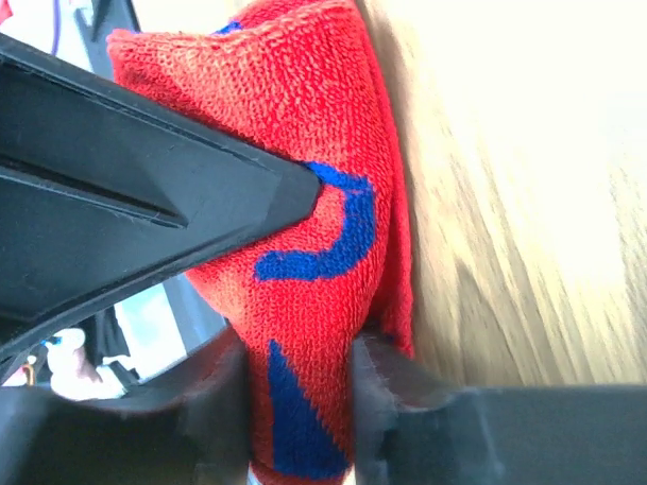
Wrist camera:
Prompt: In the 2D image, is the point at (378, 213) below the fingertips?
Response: No

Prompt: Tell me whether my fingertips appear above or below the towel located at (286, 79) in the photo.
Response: Below

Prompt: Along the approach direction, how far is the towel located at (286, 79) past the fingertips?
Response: Approximately 0.3 inches

